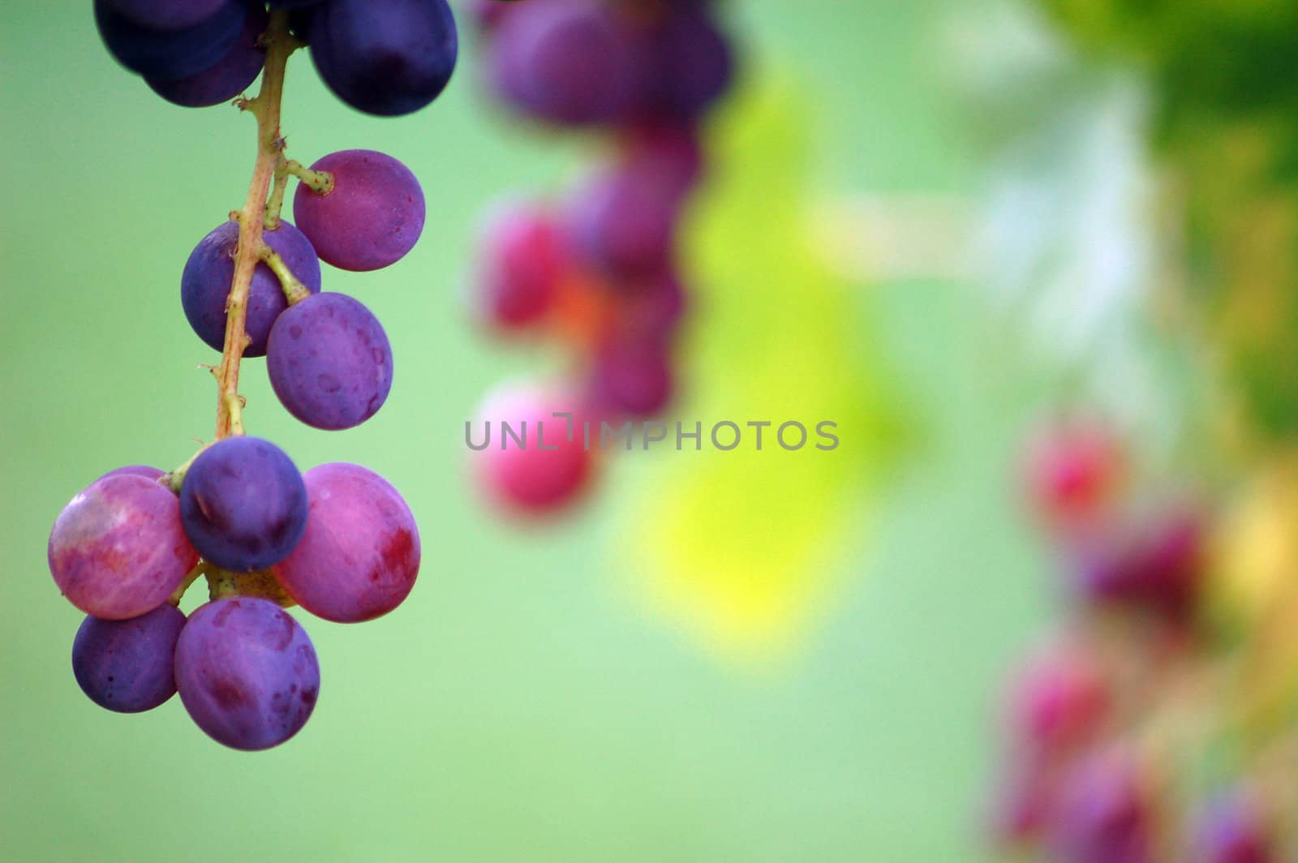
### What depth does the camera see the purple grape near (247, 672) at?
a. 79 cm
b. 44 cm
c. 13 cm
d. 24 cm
d

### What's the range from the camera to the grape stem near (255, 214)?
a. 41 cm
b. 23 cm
b

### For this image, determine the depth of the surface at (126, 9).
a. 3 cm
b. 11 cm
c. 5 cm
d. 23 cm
d

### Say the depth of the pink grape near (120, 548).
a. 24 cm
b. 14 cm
a

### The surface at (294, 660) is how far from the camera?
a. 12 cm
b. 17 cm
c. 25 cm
c

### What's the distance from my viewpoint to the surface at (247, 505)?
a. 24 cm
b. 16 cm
a

